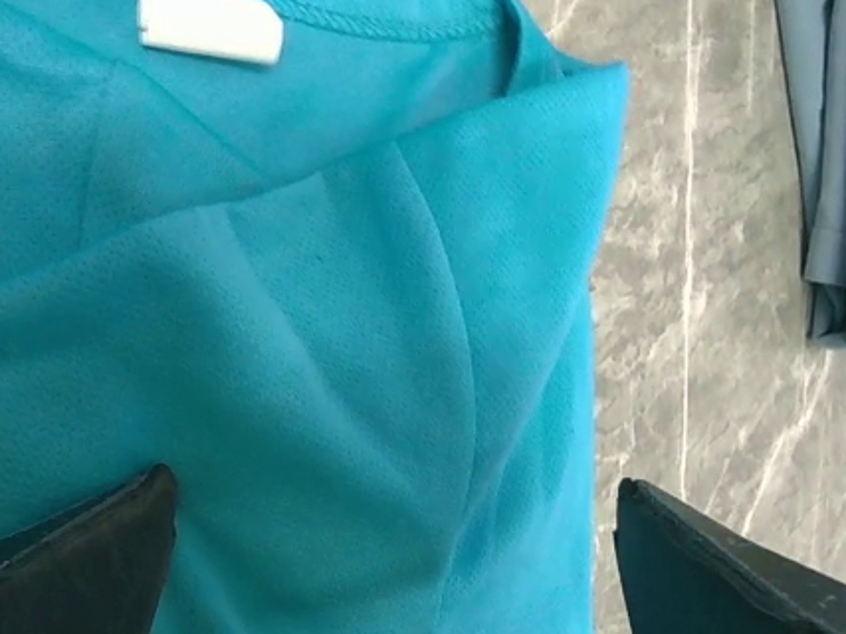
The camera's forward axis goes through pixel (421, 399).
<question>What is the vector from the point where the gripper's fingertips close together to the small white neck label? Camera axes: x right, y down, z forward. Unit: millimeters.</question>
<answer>(-38, -91, -3)</answer>
